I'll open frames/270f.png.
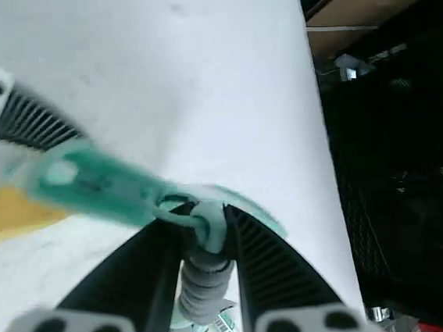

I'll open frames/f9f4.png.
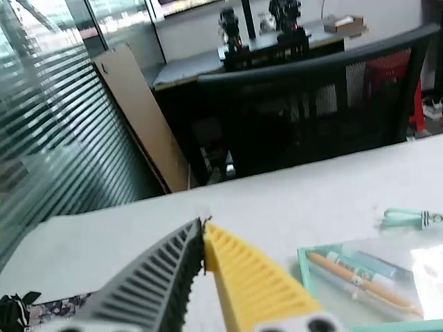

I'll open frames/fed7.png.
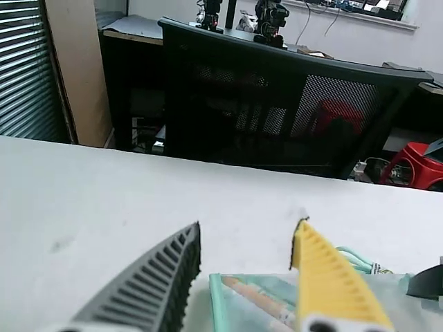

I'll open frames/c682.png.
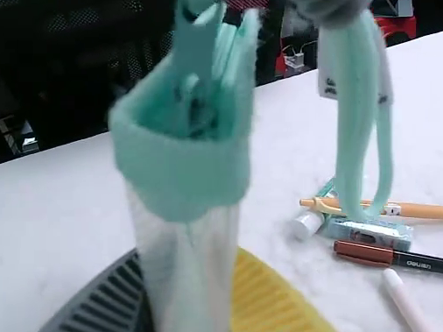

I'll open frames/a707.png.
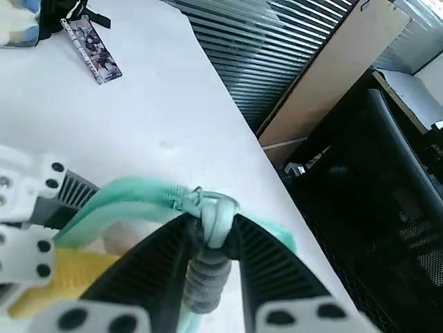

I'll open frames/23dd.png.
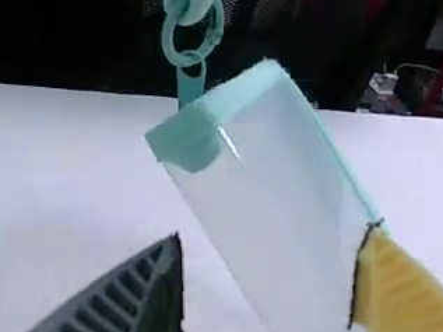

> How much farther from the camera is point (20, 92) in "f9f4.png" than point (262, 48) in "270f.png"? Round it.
10 inches
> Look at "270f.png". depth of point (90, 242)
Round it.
13 inches
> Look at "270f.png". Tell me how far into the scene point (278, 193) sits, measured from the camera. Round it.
18 inches
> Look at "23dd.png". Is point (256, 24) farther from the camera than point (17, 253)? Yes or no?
Yes
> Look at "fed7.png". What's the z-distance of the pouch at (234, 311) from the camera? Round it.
10 inches
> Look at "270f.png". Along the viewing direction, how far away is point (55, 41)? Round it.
13 inches
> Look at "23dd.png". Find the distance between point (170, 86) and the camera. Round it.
26 inches
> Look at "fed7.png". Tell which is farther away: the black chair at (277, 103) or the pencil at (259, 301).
The black chair
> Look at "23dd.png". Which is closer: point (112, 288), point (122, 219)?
Point (112, 288)
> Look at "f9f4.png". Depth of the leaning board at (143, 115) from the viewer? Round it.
48 inches
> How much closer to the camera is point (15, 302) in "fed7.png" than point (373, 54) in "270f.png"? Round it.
47 inches
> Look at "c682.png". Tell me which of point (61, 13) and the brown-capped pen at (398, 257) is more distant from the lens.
Point (61, 13)
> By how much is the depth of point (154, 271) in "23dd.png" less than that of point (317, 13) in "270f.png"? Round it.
37 inches
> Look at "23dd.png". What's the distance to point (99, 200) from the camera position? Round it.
16 inches
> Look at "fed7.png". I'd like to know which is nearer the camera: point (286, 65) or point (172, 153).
Point (286, 65)
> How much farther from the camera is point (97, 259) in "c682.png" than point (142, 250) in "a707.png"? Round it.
8 inches
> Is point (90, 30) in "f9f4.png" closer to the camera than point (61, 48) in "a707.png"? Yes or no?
No
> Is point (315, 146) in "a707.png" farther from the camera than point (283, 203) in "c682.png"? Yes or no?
Yes
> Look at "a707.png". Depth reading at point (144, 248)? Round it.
4 inches
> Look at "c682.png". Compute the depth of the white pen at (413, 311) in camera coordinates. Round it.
10 inches
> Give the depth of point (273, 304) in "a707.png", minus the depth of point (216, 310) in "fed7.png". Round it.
-7 inches
